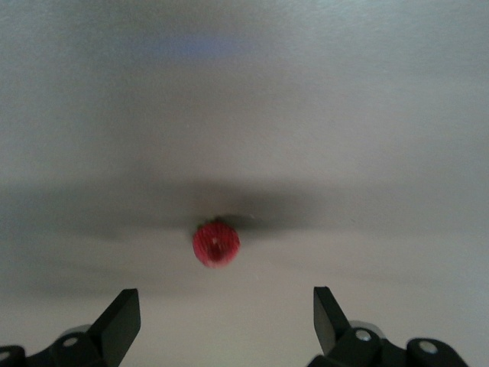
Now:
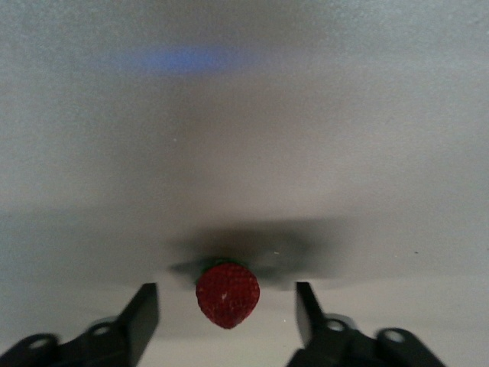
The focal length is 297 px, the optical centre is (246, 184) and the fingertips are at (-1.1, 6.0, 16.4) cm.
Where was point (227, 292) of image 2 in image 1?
[217, 238]
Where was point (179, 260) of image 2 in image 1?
[176, 220]
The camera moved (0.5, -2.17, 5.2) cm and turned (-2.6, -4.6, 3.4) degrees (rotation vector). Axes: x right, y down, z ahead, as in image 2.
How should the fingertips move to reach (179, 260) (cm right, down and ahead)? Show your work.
Match in image 1: (176, 220)
Lens distortion: small
Corrected for the turn = (176, 220) rotated by (2.6, 4.6, -3.4) degrees = (203, 209)
Disparity in y = 209 - 260 = -51 px
Pixels from centre = 209 - 184 = 25 px
Depth = (focal length · move down - pixels from centre · move ahead) / disparity = (297 · (-2.17) - 25 · 5.2) / (-51) = (-644.49 - 130) / (-51) = -774.49 / (-51) = 15.2 cm
Right of the camera = (x - centre x) · depth / focal length = (179 - 246) · 15.2 / 297 = -3.4 cm
Down from the camera = (y - centre y) · depth / focal length = (260 - 184) · 15.2 / 297 = 3.9 cm
From the fingertips = (right, down, depth) - fingertips = (-3.4, 3.9, 15.2) - (-1.1, 6.0, 16.4) = (-2.3, -2.1, -1.2) cm
Between the fingers? no
